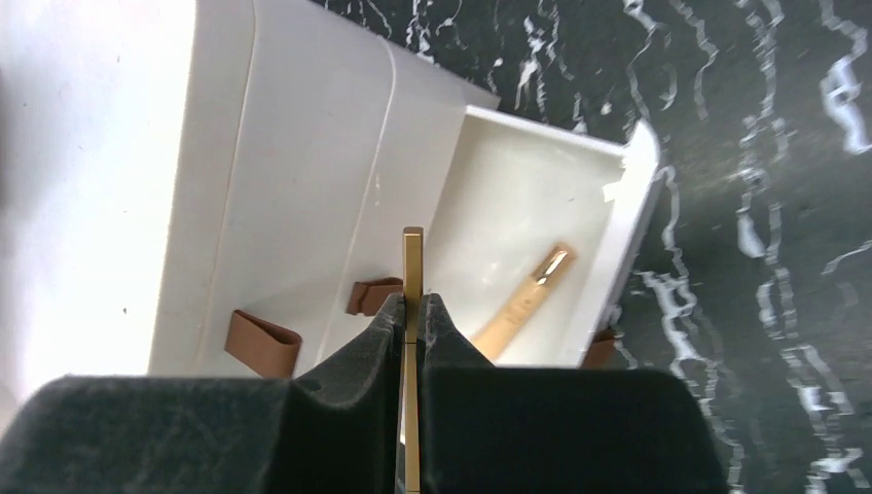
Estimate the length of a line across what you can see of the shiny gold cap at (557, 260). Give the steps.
Physical size ≈ 3.5 cm
Endpoints: (538, 284), (569, 247)
Apparent size = √((569 - 538)² + (284 - 247)²) = 48 px
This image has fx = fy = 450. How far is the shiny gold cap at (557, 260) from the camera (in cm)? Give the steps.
Depth = focal length · physical size / apparent size = 450 · 3.5 / 48 = 32.8 cm
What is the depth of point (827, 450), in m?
0.26
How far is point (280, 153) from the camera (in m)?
0.18
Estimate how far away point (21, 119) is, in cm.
21.1
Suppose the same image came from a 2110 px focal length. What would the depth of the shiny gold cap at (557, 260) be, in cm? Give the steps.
Depth = focal length · physical size / apparent size = 2110 · 3.5 / 48 = 153.9 cm
